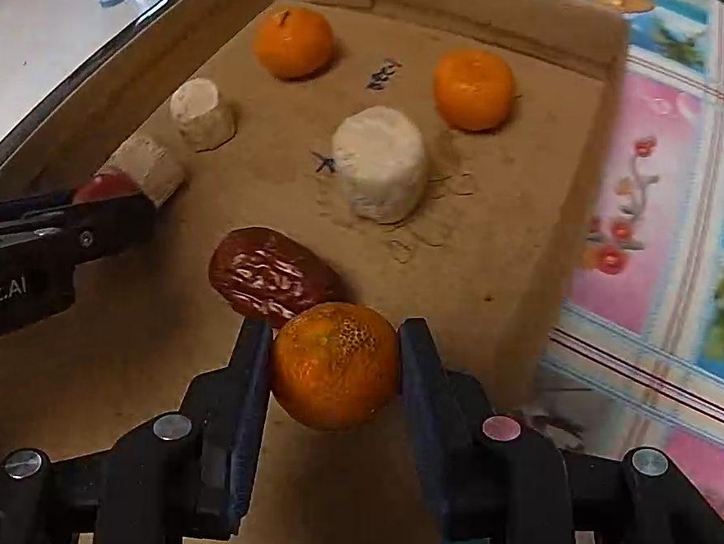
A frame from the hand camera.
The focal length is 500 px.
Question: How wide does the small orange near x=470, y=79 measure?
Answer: 31 millimeters.

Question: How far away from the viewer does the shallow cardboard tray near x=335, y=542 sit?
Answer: 118 millimeters.

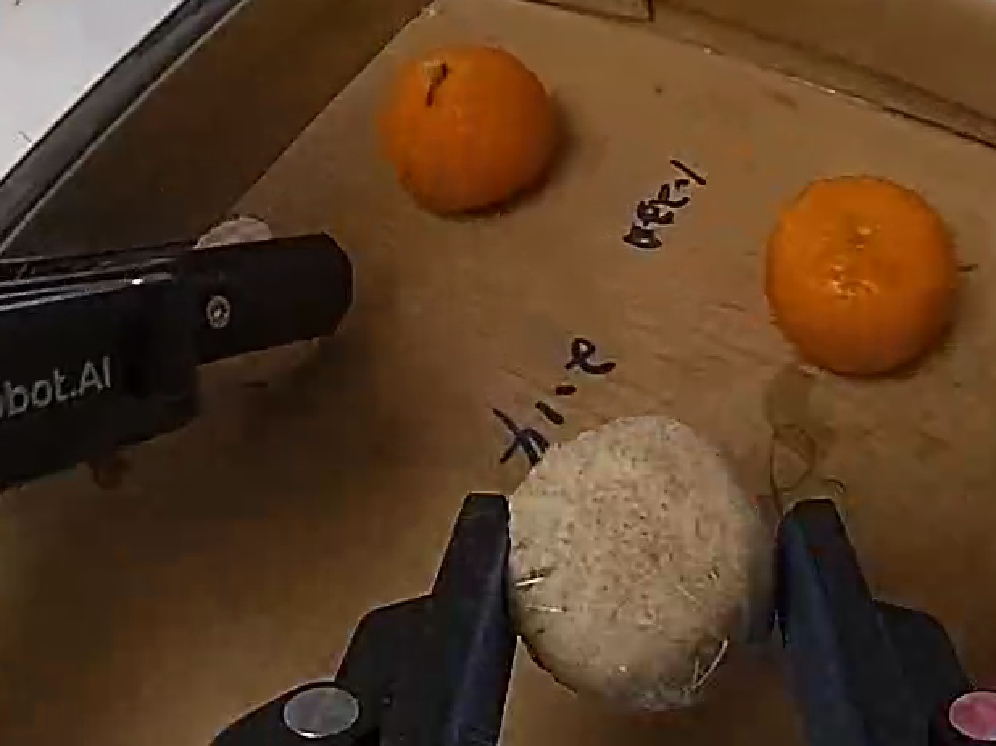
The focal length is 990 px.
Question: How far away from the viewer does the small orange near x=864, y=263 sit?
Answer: 156 millimeters.

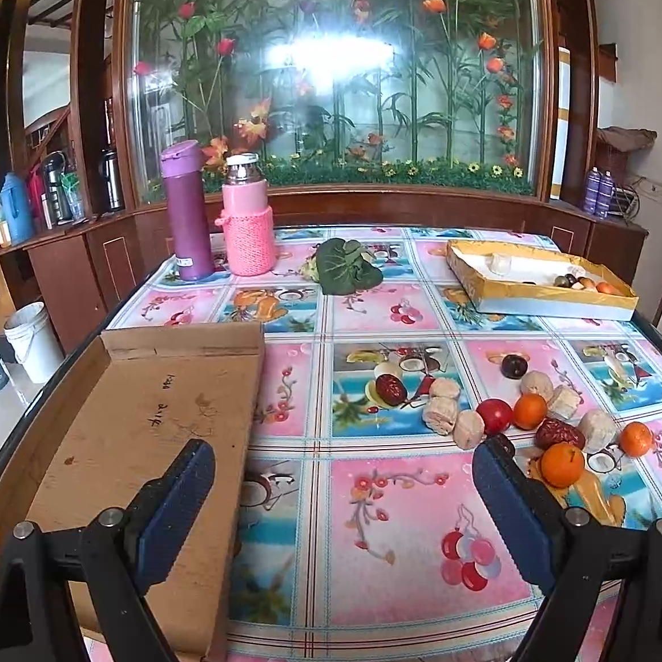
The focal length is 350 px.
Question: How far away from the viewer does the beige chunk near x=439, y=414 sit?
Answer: 260 millimeters.

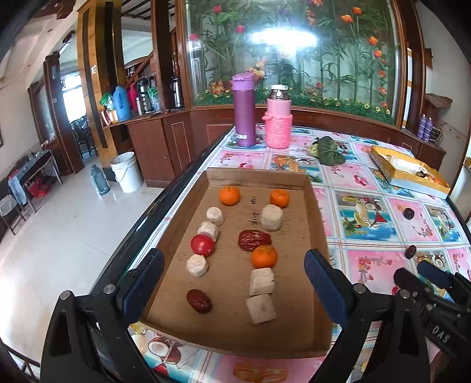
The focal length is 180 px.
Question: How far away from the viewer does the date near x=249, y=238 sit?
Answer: 229 millimeters.

